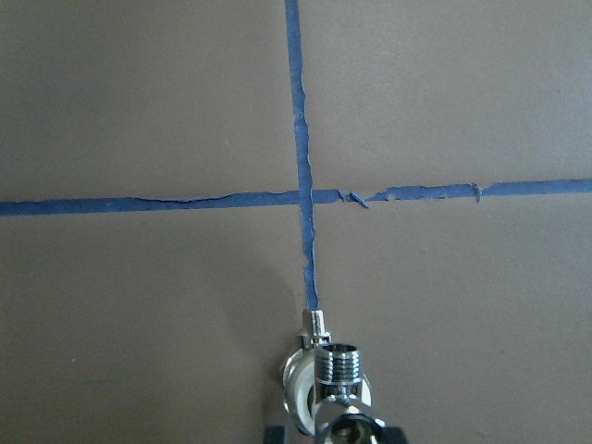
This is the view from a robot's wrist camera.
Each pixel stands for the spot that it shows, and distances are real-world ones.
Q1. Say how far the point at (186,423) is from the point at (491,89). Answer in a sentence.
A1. The point at (186,423) and the point at (491,89) are 32.3 cm apart.

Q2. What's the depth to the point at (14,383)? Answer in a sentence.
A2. From the lens, the point at (14,383) is about 26.8 cm away.

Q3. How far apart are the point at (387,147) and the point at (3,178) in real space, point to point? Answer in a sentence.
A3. A straight line from the point at (387,147) to the point at (3,178) would be 26.7 cm long.

